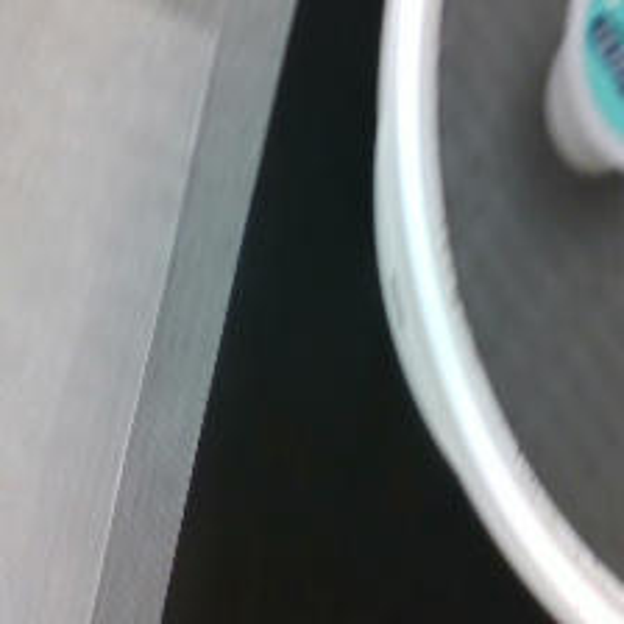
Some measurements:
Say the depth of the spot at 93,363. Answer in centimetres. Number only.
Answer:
43.1
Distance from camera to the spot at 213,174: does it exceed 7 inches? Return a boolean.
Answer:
true
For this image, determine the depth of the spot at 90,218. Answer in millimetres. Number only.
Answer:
433
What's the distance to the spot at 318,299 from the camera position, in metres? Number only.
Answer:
0.423
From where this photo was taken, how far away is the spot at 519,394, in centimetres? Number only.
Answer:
24.4
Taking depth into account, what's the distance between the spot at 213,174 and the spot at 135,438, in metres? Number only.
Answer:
0.121
